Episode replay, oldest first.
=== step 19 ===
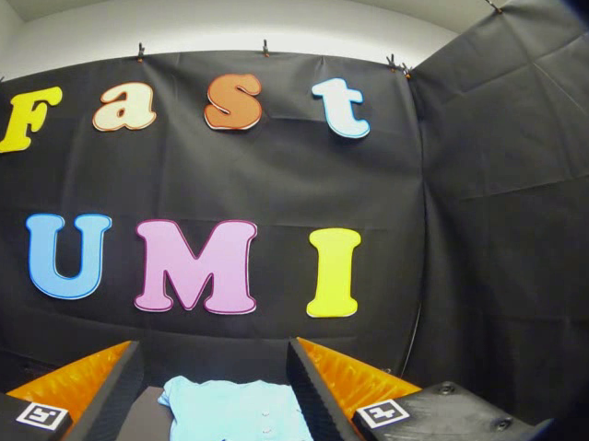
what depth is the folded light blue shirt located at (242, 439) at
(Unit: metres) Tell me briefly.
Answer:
Roughly 0.293m.
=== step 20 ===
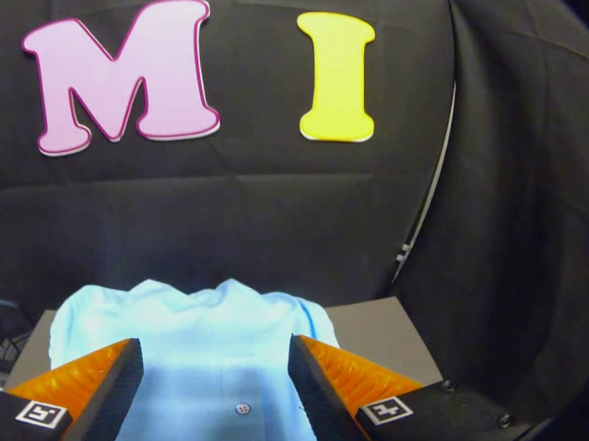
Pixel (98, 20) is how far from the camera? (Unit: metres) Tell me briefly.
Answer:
It's about 0.319m away.
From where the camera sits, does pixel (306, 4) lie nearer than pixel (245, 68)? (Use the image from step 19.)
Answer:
No
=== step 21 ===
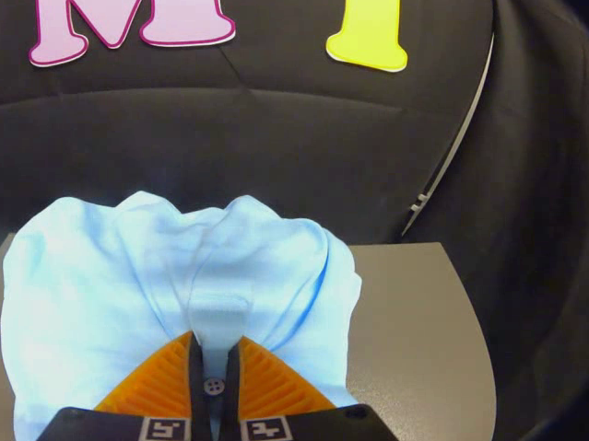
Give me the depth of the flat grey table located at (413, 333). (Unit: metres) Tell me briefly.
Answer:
Estimated at 0.177m.
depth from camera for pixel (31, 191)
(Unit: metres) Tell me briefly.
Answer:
Somewhere near 0.449m.
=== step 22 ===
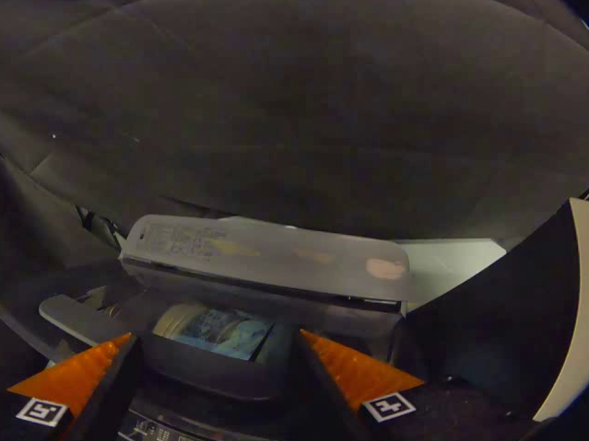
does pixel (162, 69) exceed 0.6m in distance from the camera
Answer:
No
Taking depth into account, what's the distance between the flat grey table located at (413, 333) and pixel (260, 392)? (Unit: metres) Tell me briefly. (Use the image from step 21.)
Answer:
Around 0.127m, point to point.
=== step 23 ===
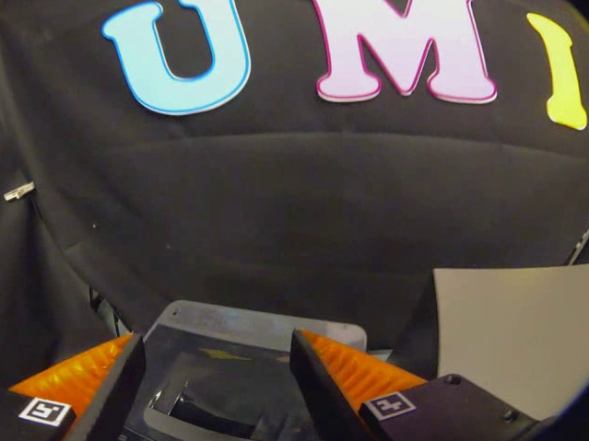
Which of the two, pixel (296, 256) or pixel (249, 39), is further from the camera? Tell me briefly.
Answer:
That would be pixel (296, 256).
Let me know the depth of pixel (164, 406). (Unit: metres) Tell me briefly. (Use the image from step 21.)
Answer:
Its depth is about 0.073m.
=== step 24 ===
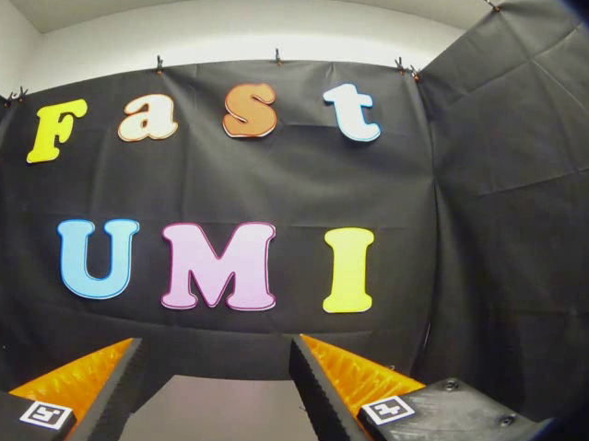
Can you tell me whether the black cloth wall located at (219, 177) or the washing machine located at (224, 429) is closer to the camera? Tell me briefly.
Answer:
The washing machine sits closer.
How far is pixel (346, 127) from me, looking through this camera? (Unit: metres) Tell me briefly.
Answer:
Roughly 1.027m.
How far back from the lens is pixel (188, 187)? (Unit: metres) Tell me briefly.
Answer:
Maybe 0.925m.
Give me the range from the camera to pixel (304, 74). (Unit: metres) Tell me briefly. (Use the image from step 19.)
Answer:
1.017m or so.
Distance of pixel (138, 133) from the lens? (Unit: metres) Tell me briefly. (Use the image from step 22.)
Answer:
About 0.530m from the camera.
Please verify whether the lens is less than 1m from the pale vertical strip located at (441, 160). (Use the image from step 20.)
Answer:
Yes
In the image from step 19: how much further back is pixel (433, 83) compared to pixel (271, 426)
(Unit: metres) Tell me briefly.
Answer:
About 0.664m further away.
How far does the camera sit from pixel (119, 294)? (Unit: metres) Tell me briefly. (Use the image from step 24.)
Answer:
I'd say 0.813m.
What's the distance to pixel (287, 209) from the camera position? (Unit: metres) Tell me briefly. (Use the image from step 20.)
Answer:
Roughly 0.591m from the viewpoint.
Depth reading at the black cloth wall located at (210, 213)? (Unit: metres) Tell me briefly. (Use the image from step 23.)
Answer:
Estimated at 0.682m.
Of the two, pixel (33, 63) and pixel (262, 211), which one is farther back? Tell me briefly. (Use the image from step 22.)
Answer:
Pixel (262, 211) is further.
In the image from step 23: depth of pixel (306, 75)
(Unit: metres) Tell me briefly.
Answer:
Somewhere near 0.485m.
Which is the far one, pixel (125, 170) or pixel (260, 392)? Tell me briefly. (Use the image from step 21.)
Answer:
Pixel (125, 170).
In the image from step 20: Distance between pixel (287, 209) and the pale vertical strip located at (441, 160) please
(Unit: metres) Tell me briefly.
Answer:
Around 0.412m, point to point.
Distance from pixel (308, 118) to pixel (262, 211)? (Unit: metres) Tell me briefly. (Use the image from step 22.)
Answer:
I'd say 0.348m.
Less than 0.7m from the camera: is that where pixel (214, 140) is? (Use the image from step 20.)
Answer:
Yes
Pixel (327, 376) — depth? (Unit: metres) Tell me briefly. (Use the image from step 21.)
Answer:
Estimated at 0.133m.
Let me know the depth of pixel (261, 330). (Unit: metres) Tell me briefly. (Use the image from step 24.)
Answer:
0.837m, roughly.
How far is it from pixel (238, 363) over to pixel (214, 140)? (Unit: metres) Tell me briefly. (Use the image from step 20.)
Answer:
Roughly 0.414m.
